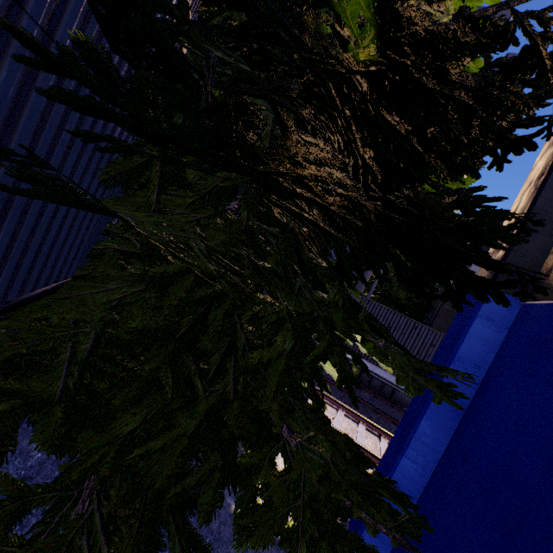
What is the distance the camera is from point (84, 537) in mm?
1714

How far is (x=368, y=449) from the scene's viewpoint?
759 centimetres

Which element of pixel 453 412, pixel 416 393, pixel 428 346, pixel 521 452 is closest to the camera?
pixel 416 393

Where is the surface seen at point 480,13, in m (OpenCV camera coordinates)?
(1.06, -1.37, 1.44)

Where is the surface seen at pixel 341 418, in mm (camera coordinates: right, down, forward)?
(2193, 4779, 9297)

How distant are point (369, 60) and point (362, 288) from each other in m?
4.93

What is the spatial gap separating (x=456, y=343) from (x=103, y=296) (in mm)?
5063

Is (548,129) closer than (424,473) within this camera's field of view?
Yes

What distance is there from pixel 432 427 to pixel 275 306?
3.57 metres

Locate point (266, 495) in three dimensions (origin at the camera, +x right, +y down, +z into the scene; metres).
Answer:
(-0.07, 1.52, 1.92)

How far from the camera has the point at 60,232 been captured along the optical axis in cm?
237

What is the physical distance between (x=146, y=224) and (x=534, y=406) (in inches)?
163

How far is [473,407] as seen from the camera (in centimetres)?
412

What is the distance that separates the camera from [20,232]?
73.3 inches

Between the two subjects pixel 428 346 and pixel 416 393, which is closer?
pixel 416 393

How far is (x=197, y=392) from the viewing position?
261 cm

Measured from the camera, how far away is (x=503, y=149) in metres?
3.24

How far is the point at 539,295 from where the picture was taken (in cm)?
388

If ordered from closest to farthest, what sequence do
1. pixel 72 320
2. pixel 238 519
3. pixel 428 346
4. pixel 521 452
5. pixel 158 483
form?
pixel 238 519 < pixel 158 483 < pixel 72 320 < pixel 521 452 < pixel 428 346

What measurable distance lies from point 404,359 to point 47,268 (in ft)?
12.4

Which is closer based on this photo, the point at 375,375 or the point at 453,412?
the point at 453,412

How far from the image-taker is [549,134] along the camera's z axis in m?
2.92

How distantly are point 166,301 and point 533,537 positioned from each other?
145 inches
